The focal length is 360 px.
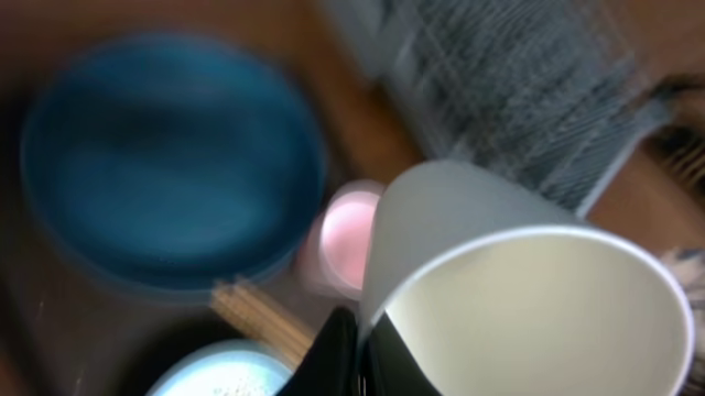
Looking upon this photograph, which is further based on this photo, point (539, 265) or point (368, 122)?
point (368, 122)

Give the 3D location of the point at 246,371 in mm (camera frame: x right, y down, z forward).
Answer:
(-83, 131, 270)

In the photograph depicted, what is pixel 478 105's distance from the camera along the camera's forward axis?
0.417 meters

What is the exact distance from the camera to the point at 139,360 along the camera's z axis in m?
0.254

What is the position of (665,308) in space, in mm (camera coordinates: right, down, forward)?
(68, 24, 78)

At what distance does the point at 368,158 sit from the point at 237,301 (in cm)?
20.5

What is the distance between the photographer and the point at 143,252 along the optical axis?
27.1cm

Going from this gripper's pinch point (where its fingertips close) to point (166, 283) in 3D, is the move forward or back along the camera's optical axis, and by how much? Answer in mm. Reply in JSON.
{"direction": "forward", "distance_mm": 148}

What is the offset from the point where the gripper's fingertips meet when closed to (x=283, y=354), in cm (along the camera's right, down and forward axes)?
(-6.0, 10.0, 20.9)

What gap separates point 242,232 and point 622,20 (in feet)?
2.653

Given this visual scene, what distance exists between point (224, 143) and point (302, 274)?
13.9 cm

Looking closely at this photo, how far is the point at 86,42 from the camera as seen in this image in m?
0.293

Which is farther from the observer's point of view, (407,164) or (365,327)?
(407,164)

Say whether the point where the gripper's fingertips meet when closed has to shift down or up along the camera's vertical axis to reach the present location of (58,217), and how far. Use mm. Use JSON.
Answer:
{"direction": "up", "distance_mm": 22}

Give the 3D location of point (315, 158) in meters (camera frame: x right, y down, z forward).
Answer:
(-0.035, -0.035, 0.315)

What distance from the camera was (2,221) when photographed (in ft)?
0.780

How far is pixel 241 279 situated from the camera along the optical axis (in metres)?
0.262

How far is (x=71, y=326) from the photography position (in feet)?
0.789

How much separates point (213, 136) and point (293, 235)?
117 mm

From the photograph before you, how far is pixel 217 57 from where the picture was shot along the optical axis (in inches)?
11.85

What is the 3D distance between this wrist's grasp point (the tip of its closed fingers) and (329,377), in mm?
36

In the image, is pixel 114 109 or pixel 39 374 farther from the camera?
pixel 114 109

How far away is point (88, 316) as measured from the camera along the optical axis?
0.247 m

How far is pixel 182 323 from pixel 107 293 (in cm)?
5.7

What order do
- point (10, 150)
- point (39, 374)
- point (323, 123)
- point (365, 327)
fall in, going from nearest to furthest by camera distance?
point (365, 327) < point (39, 374) < point (10, 150) < point (323, 123)

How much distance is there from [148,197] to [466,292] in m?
0.258

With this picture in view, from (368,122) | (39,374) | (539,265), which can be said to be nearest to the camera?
(539,265)
